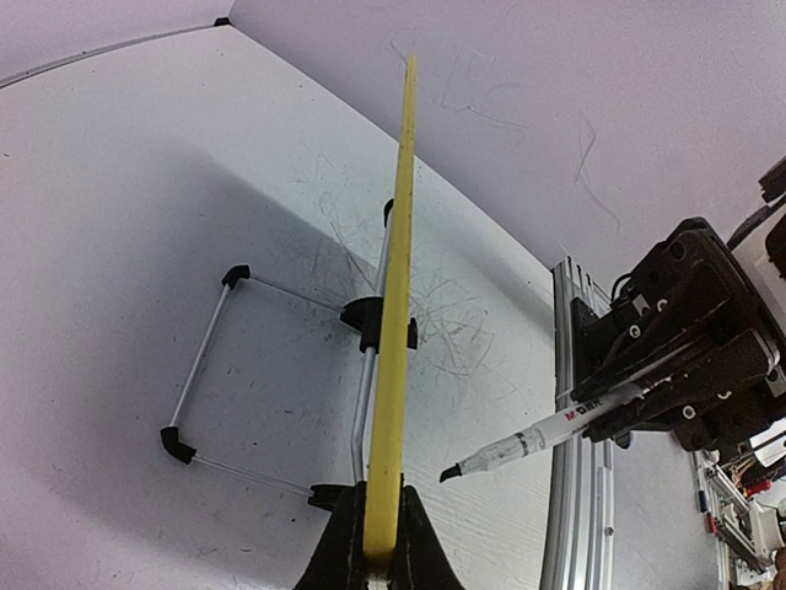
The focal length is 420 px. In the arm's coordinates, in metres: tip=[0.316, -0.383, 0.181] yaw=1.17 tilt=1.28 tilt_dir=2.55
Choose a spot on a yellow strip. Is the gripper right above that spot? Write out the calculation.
Yellow strip: at (391, 375)
Where the gripper would land: (226, 553)
Offset right in the picture ≈ -0.016 m (measured in the arm's xy plane; from this camera angle, the point appears right of the landing spot)
Offset up in the picture ≈ 0.016 m
Picture right, in the arm's axes = (cos(yaw), sin(yaw)) = (cos(1.17), sin(1.17)) = (0.390, 0.921)
Picture up, in the arm's axes = (-sin(yaw), cos(yaw)) = (-0.921, 0.390)
Move = offset right * picture right + offset up * picture up = -0.016 * (0.390, 0.921) + 0.016 * (-0.921, 0.390) = (-0.021, -0.008) m
Goal = tip + move = (0.316, -0.383) + (-0.021, -0.008) = (0.295, -0.391) m
Length of the move = sqrt((-0.021)^2 + (-0.008)^2) = 0.022 m
Lined up (within 0.02 m)? 0.022 >= 0.02, so no
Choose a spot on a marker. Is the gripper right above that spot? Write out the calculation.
Marker: at (571, 420)
Where the gripper would land: (226, 553)
Offset right in the picture ≈ 0.060 m
Offset up in the picture ≈ 0.027 m
Picture right, in the arm's axes = (cos(yaw), sin(yaw)) = (cos(1.17), sin(1.17)) = (0.390, 0.921)
Picture up, in the arm's axes = (-sin(yaw), cos(yaw)) = (-0.921, 0.390)
Move = offset right * picture right + offset up * picture up = 0.060 * (0.390, 0.921) + 0.027 * (-0.921, 0.390) = (-0.001, 0.066) m
Goal = tip + move = (0.316, -0.383) + (-0.001, 0.066) = (0.315, -0.317) m
Length of the move = sqrt((-0.001)^2 + 0.066^2) = 0.066 m
Lined up (within 0.02 m)? 0.066 >= 0.02, so no
